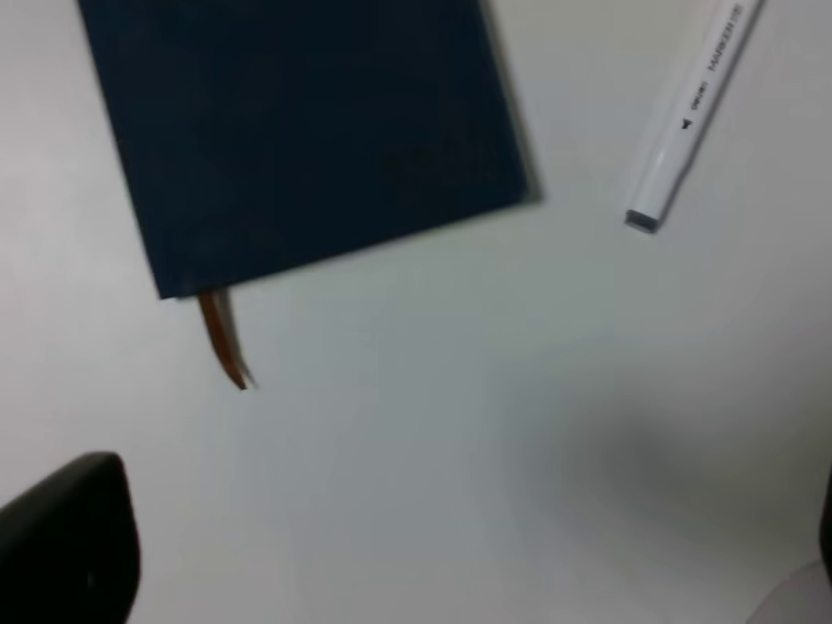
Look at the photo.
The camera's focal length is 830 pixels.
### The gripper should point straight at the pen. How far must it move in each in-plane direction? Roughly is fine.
Right by 0.10 metres, up by 0.02 metres

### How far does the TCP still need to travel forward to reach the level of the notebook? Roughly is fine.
0.23 metres

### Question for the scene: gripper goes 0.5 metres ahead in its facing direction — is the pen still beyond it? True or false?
False

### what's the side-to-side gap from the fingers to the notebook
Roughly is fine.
Left by 0.06 metres

